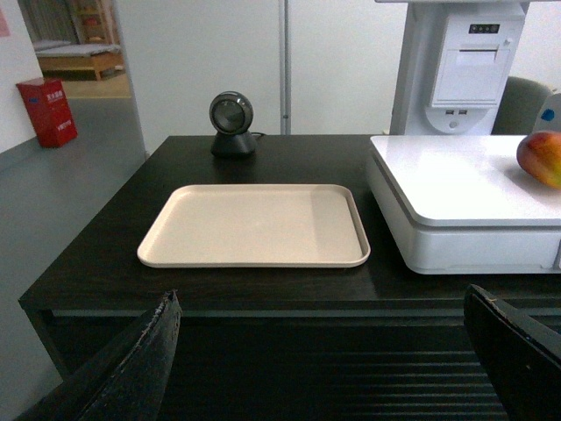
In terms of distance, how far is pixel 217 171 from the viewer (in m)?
0.69

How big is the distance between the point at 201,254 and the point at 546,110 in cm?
69.0

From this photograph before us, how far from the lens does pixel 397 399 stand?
46.0 cm

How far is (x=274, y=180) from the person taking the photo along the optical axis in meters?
0.66

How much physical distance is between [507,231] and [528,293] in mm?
79

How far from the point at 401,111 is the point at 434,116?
2.61 inches

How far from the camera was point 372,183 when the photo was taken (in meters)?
0.57

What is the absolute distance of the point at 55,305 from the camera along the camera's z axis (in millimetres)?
396

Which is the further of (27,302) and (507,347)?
(27,302)

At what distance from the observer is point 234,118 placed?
28.71 inches

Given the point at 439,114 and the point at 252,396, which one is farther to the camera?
the point at 439,114

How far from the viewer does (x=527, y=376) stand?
0.234 ft

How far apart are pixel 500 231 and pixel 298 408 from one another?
33.4 cm

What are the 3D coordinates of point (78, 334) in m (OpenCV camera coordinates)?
(-0.248, 0.138, 0.410)

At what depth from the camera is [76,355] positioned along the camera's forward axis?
1.394 feet

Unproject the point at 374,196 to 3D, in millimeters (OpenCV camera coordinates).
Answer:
(135, -34, 558)

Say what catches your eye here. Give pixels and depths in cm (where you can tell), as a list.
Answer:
- mango (541, 156): 41.8 cm
- scale (456, 188)
